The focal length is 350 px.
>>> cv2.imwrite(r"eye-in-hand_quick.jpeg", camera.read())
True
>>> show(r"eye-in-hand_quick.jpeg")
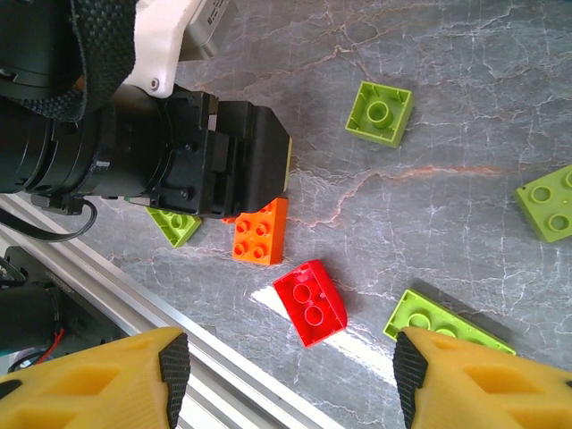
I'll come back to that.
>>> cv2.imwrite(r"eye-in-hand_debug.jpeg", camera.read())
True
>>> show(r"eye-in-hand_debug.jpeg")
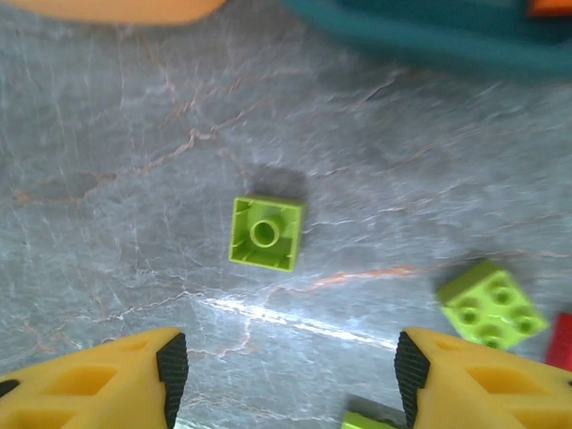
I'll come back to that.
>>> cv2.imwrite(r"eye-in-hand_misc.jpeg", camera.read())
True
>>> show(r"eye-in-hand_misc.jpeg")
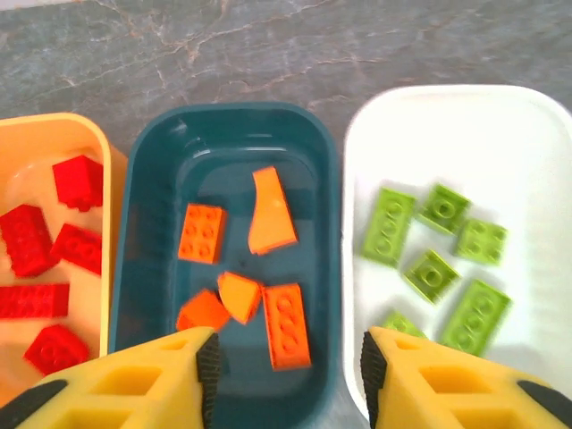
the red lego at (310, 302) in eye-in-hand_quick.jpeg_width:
1.4 inches
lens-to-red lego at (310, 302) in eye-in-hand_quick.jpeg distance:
9.1 inches
